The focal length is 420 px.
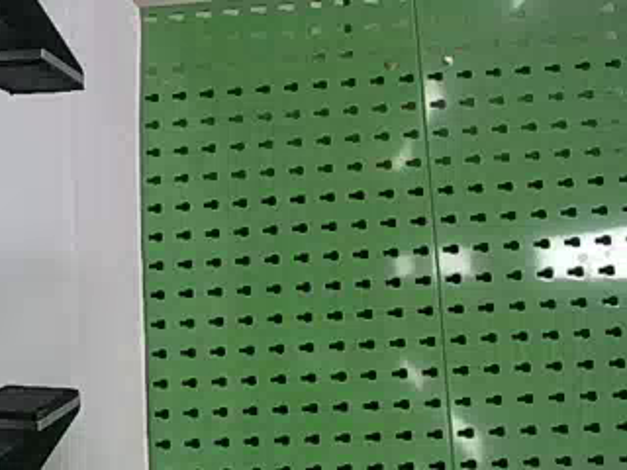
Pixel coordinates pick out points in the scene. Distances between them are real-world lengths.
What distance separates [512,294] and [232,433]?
20.42 inches

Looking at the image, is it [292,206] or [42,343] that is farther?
[292,206]

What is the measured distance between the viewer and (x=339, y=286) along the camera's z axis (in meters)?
0.72

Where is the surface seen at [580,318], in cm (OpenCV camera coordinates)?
(43.7, 13.7, 72.3)

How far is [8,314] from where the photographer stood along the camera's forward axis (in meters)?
0.46

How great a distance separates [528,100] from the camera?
2.513ft

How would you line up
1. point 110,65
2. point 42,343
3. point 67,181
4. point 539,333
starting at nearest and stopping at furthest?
point 42,343 → point 67,181 → point 110,65 → point 539,333

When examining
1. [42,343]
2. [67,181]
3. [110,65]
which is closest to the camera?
[42,343]

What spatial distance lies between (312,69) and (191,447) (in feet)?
2.24

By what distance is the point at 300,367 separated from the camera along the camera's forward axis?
2.304 ft

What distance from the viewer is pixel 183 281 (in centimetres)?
71.0

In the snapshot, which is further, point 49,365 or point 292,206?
point 292,206

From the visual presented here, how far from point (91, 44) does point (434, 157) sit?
58.3 cm

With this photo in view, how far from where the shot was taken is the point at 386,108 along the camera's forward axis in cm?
75.8

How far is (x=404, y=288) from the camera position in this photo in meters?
0.72

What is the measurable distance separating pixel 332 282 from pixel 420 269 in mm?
149

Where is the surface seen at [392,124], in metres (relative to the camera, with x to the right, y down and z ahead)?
(0.136, -0.193, 0.749)

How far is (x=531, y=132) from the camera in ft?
2.47

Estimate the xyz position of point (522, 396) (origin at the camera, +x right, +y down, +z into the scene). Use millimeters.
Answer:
(341, 266, 716)

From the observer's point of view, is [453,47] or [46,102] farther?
[453,47]

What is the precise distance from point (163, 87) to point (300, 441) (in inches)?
25.96

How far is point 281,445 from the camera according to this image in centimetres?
68.9

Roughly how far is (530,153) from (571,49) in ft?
0.65
